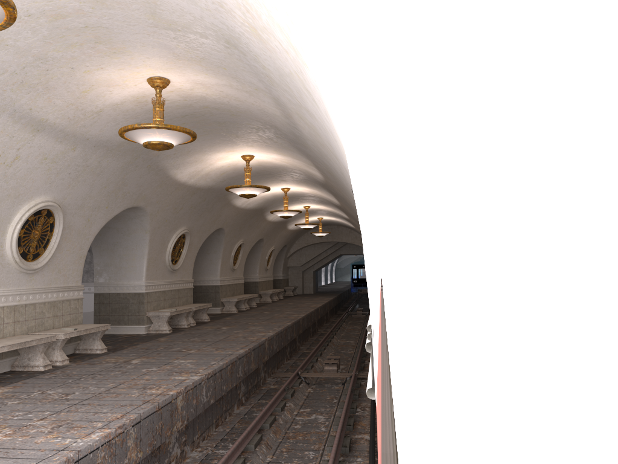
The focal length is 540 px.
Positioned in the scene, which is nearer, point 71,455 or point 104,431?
point 71,455

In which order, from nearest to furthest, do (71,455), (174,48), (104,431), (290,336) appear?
(71,455) < (104,431) < (174,48) < (290,336)

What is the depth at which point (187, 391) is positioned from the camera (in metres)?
6.79

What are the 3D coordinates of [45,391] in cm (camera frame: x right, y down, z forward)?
(-325, 196, 661)

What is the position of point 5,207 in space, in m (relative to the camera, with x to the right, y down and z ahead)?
(-4.38, -0.35, 7.72)

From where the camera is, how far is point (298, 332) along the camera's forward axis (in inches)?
624

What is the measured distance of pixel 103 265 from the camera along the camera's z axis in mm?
12960

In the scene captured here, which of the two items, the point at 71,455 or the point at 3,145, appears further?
the point at 3,145

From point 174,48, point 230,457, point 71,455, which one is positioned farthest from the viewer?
point 230,457

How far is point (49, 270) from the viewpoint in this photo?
912cm

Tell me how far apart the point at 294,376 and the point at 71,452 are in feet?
24.5

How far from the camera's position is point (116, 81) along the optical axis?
23.2 ft

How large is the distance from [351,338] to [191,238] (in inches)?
315

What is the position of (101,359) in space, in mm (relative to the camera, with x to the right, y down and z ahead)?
(-3505, 2142, 9023)

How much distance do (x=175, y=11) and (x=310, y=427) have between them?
666 centimetres

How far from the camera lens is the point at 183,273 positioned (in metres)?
15.3

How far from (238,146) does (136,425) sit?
6.79 metres

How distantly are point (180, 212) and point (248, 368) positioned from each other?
521 centimetres

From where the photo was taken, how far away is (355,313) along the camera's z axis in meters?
29.4

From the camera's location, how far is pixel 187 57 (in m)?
6.27

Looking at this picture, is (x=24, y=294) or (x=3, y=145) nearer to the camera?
(x=3, y=145)

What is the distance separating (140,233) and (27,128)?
18.5 ft

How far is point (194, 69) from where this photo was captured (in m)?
6.65
